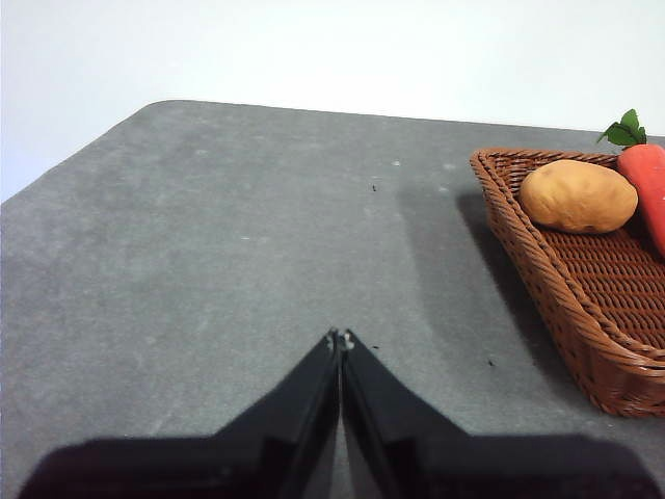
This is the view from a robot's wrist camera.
Q: How far off is the spot at (381, 438) from whoever took this picture (millimeters)? Return JSON.
A: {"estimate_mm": 77}
Q: Distance of the spot at (153, 188) from the lens (millimeters)? Return JSON.
A: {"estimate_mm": 462}
Q: Point to the wicker basket. Return JSON.
A: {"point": [560, 303]}
